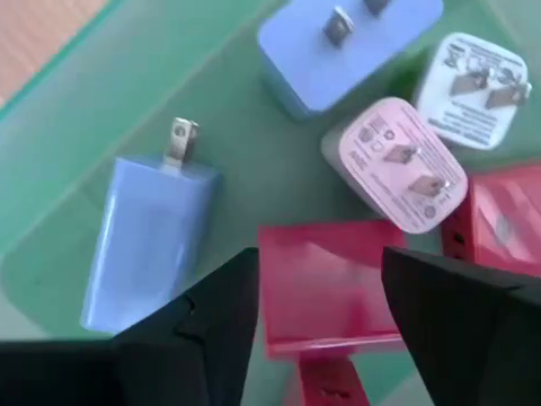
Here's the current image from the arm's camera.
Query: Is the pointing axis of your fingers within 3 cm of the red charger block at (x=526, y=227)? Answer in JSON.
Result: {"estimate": false}
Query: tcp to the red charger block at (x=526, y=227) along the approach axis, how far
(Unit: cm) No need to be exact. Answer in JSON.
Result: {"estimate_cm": 3}
